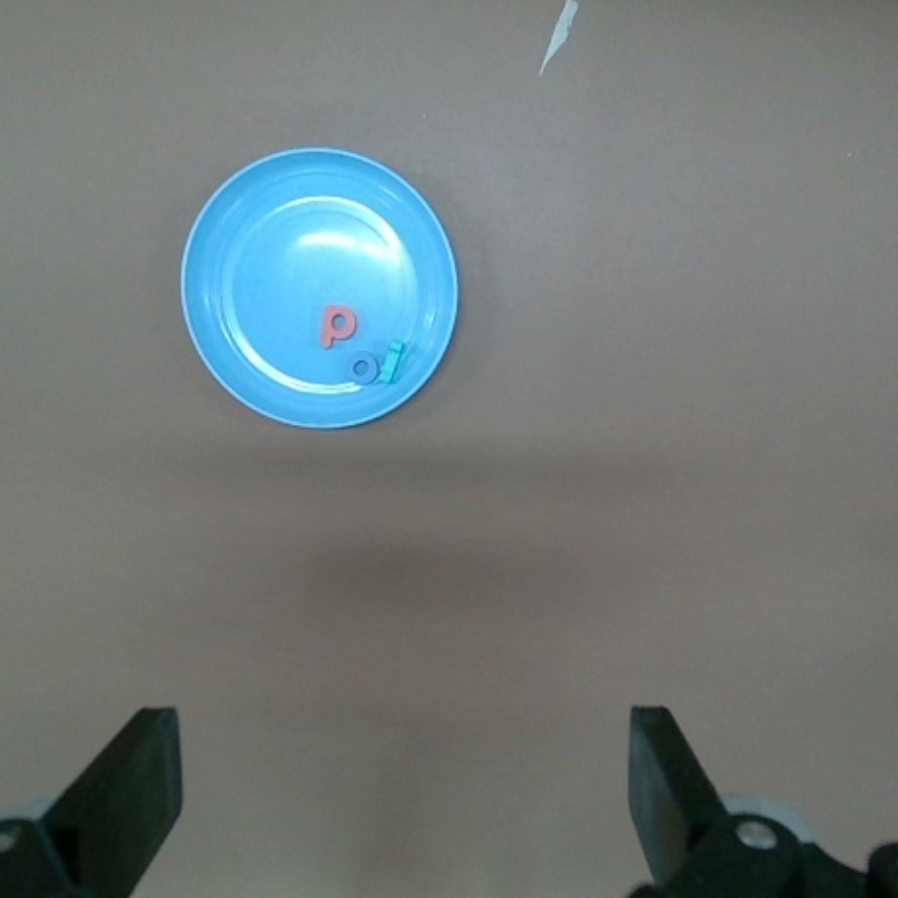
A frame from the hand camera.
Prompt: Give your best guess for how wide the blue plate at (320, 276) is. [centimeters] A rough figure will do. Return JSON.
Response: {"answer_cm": 20}

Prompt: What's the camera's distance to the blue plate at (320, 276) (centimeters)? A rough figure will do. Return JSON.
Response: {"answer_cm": 56}

